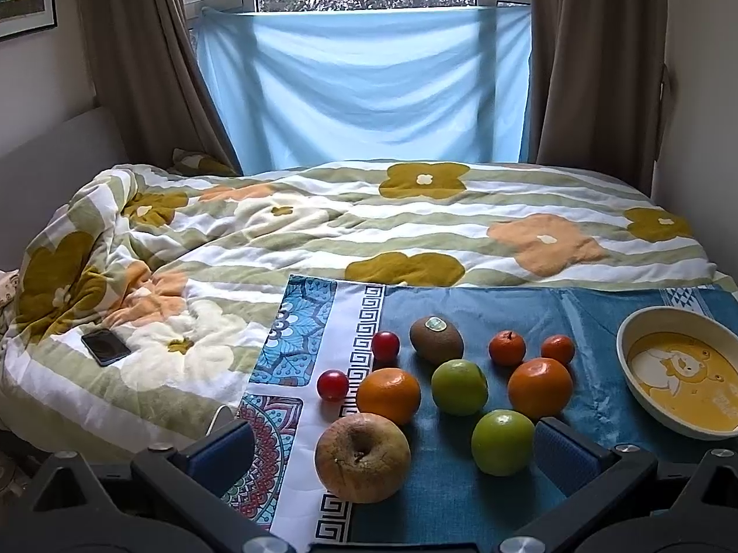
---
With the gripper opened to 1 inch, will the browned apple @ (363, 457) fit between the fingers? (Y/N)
N
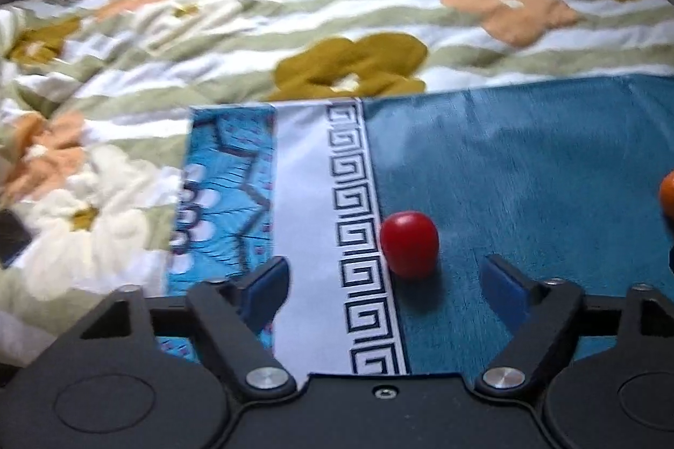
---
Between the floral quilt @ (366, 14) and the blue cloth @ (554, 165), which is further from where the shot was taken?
the floral quilt
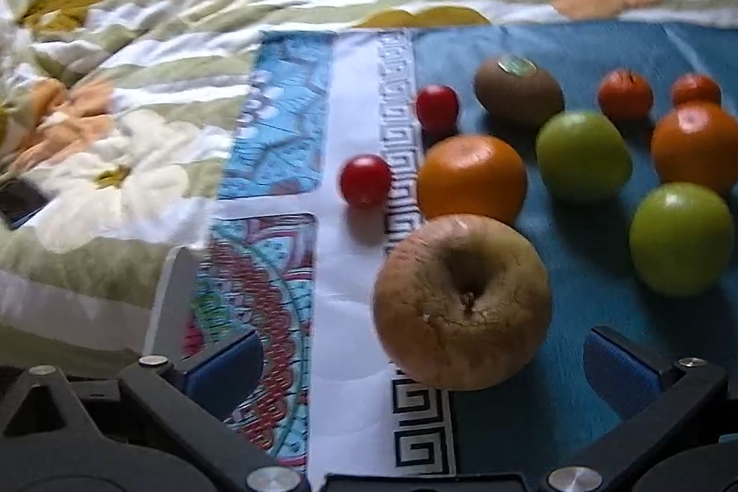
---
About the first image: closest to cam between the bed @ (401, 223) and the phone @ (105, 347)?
the phone
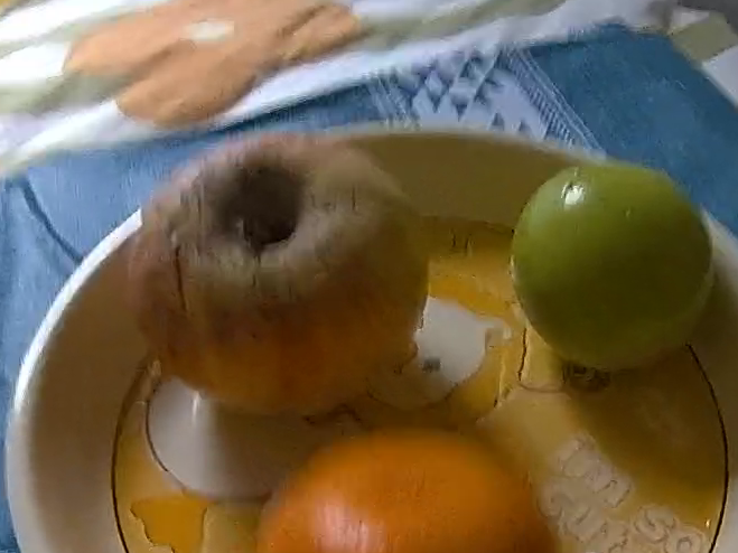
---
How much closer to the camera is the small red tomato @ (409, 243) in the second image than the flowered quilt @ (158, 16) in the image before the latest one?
27 inches
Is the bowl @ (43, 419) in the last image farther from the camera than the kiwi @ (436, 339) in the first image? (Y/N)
N
